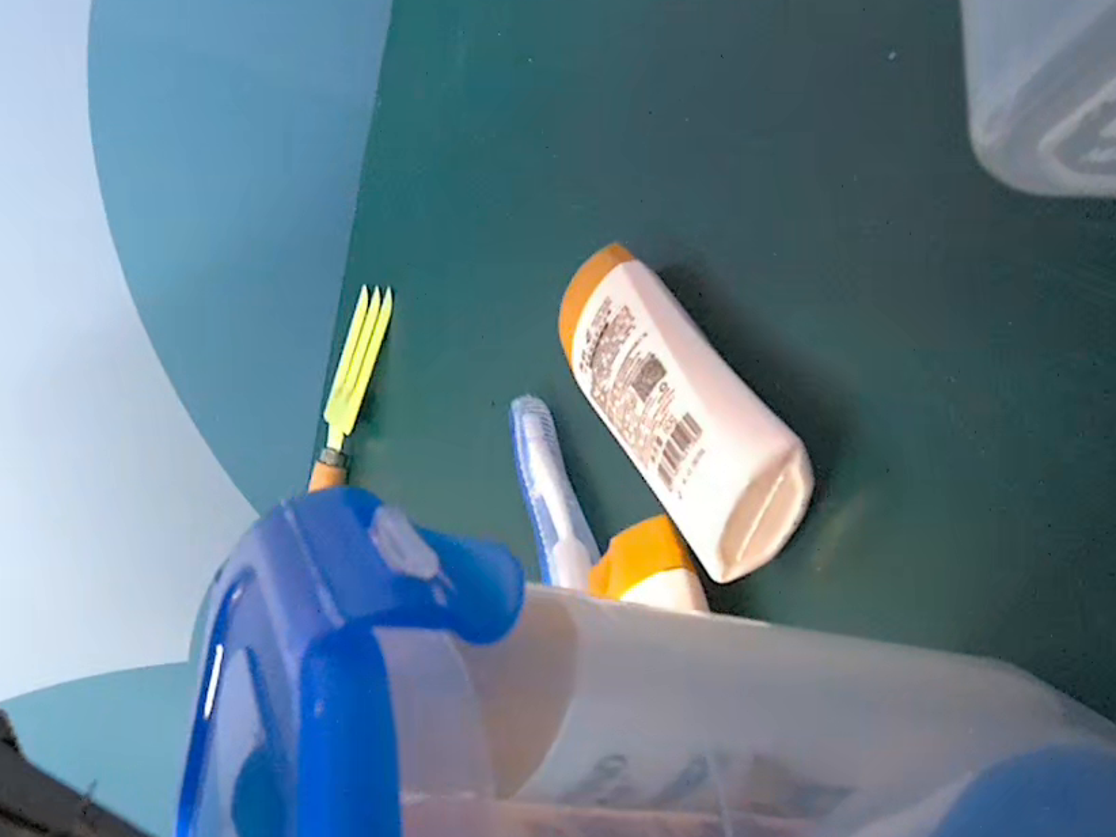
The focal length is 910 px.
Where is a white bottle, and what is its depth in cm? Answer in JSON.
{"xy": [728, 472], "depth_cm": 22.0}
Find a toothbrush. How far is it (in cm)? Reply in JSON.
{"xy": [565, 545], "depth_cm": 30.9}
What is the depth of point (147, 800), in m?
0.795
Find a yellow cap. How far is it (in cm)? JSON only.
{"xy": [610, 256], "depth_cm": 29.6}
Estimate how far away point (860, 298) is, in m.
0.221
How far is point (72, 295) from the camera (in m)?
0.666
